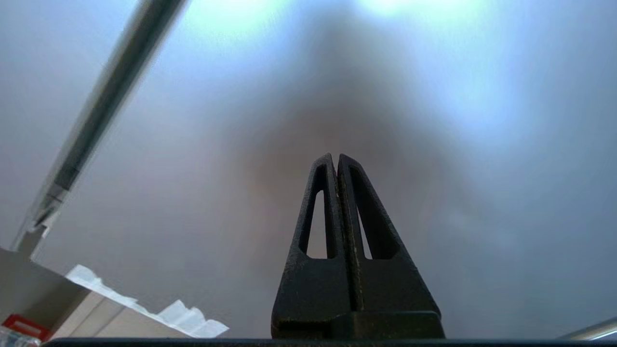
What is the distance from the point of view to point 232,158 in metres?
0.290
